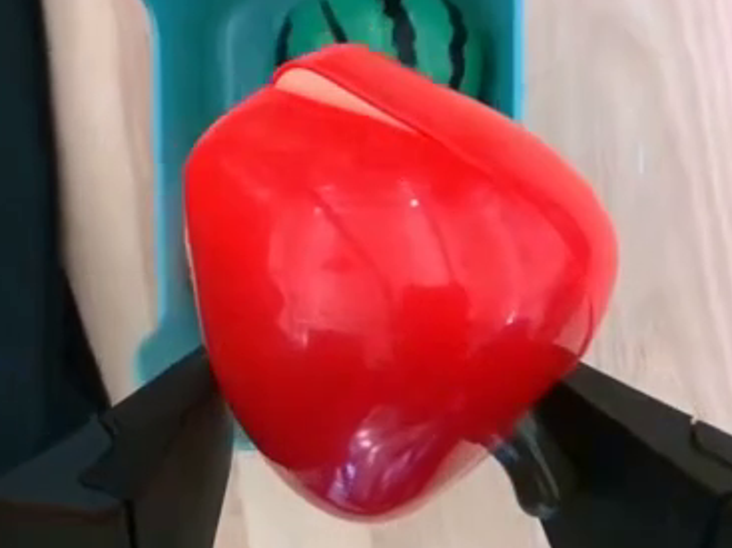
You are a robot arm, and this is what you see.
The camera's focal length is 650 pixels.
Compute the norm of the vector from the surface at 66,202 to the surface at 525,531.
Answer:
The surface at 525,531 lies at a distance from the surface at 66,202 of about 8.1 inches.
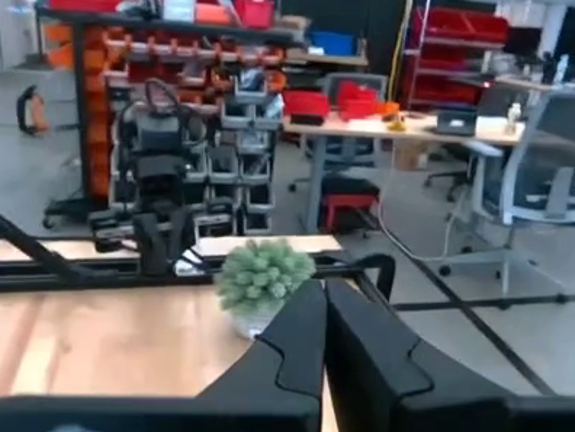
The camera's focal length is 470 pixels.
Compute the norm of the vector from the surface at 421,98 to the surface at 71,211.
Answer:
The surface at 71,211 lies at a distance from the surface at 421,98 of about 125.6 inches.
